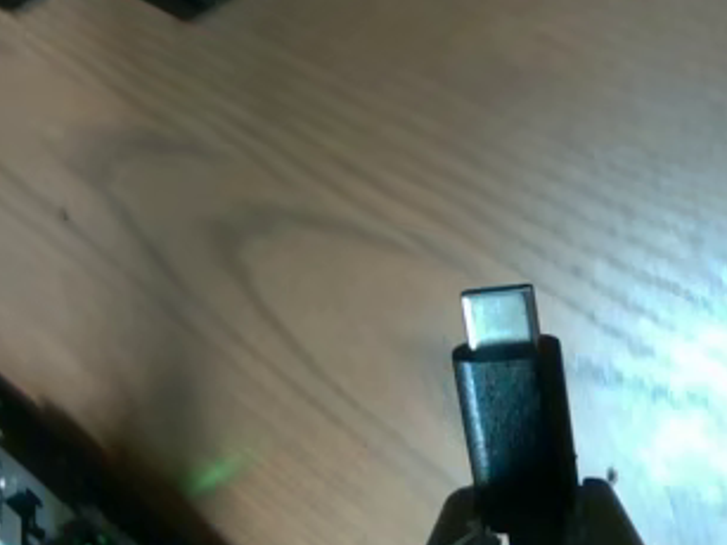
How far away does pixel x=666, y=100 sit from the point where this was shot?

Maybe 19.6 centimetres.

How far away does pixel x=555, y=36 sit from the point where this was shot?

Maybe 21.5 centimetres.

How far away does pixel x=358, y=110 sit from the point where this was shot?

Maybe 27.0 centimetres.

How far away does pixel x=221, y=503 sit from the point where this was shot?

Maybe 38.7 centimetres.

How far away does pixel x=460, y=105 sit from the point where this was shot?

Maybe 24.2 centimetres.

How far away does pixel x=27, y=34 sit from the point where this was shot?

Maybe 39.6 centimetres.

